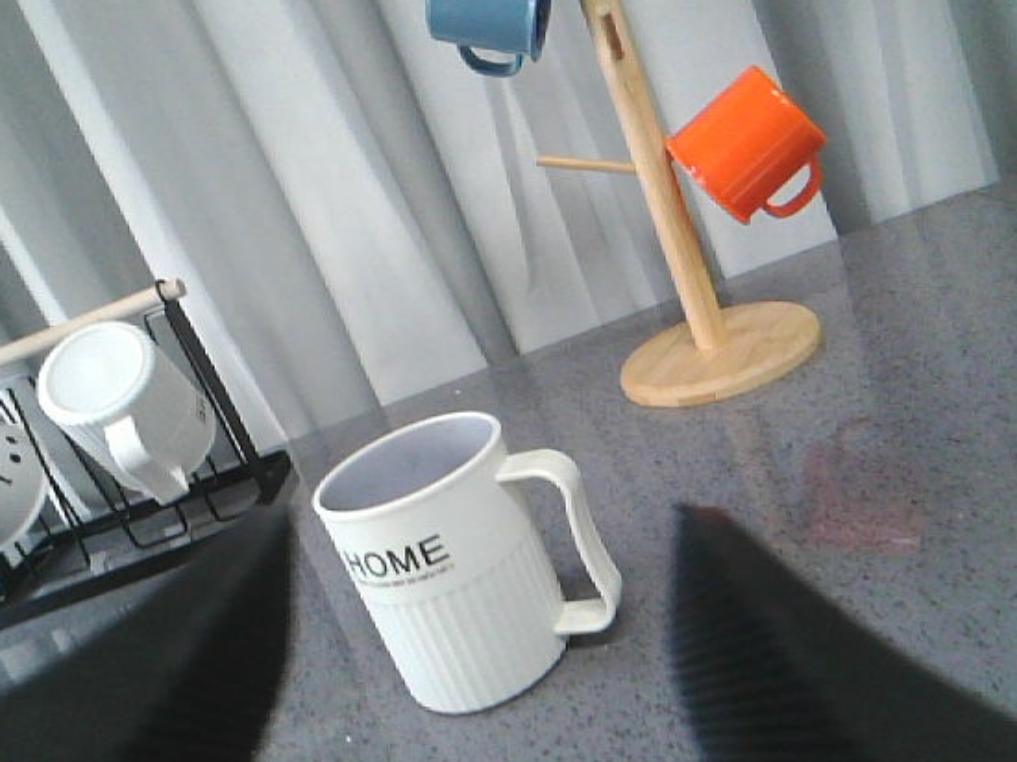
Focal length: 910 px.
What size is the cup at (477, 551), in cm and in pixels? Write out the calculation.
True size ~ 12.0 cm
Edge pixels: (412, 426), (542, 675)
Apparent size = sqrt((542 - 412)**2 + (675 - 426)**2) = 281 px
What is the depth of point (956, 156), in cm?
73.2
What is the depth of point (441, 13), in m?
0.54
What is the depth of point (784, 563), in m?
0.10
